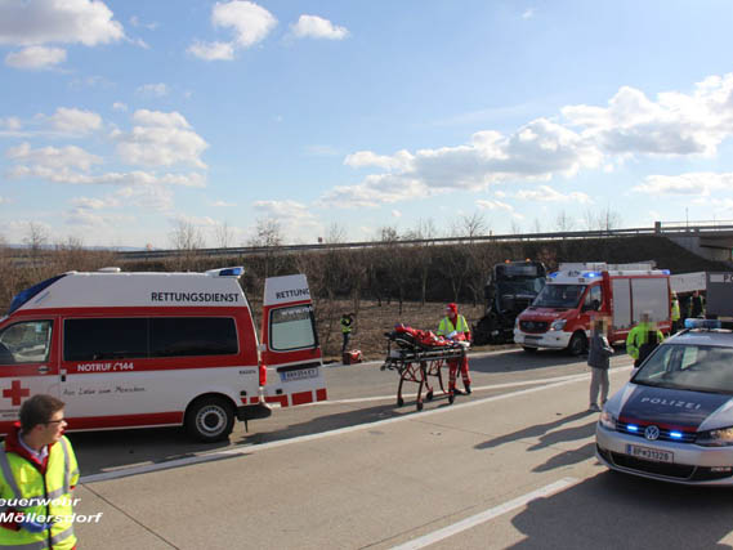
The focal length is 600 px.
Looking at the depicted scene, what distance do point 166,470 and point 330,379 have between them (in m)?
7.75

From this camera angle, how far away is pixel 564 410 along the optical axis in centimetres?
1116

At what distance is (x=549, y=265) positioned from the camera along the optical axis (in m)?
41.2

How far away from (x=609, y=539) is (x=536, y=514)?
797 millimetres

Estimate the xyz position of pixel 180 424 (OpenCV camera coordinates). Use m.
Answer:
(-2.77, 2.23, 8.90)

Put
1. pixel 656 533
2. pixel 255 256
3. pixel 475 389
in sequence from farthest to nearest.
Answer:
pixel 255 256
pixel 475 389
pixel 656 533

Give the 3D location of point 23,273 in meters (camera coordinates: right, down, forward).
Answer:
(-13.80, -0.05, 23.96)

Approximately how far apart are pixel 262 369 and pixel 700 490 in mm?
6123

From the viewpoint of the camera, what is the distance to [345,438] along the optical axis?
30.1 ft

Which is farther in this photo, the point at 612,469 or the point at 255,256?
the point at 255,256

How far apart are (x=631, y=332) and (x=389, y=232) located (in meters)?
29.4

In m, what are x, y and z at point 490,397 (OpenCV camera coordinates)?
(2.56, 2.54, 12.45)

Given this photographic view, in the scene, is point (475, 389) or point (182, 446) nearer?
point (182, 446)

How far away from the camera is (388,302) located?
4099 cm

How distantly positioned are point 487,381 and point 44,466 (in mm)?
12267

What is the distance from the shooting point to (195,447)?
28.9 feet

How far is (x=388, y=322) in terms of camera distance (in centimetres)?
3014

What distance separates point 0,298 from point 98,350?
57.3 ft

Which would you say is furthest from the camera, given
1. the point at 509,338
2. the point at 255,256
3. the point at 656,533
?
the point at 255,256

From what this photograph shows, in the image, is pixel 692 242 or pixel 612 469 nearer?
pixel 612 469

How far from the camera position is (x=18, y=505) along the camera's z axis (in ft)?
10.6

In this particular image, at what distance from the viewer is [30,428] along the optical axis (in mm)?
3269

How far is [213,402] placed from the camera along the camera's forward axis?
9.06 meters
